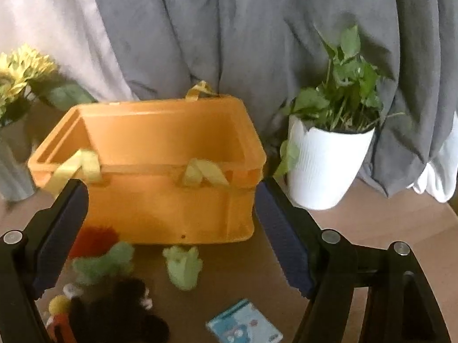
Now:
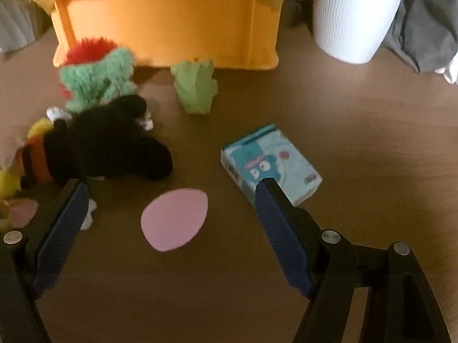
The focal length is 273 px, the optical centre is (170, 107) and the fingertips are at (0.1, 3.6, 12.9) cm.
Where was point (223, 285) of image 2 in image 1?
out of view
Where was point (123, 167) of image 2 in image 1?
[132, 336]
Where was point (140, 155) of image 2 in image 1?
[144, 328]
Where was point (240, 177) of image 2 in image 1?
[220, 340]
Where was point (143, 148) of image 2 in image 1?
[146, 324]
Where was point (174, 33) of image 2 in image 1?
[164, 221]
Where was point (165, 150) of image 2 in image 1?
[163, 324]
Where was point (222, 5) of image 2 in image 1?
[204, 200]
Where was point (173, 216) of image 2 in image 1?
out of view
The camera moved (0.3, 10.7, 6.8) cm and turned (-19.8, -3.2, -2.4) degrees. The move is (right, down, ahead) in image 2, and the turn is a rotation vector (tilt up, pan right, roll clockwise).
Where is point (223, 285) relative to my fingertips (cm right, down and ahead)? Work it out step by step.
In image 1: out of view, so can't triangulate
Estimated depth ~ 15.4 cm
Right of the camera ~ 3.6 cm
Down from the camera ~ 12.2 cm
Offset = (right, down, depth) - fingertips = (3.6, 12.2, 15.4) - (0.1, 3.6, 12.9) = (3.5, 8.6, 2.5) cm
Would closing now pinch that exact spot? no
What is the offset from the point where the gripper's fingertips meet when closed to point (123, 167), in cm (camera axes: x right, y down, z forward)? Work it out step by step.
In image 1: (132, 336)
Lens distortion: too large to triangulate
Estimated depth ~ 20.6 cm
Right of the camera ~ -3.7 cm
Down from the camera ~ 4.6 cm
Offset = (right, down, depth) - fingertips = (-3.7, 4.6, 20.6) - (0.1, 3.6, 12.9) = (-3.8, 1.0, 7.7) cm
Would closing now pinch that exact spot? no
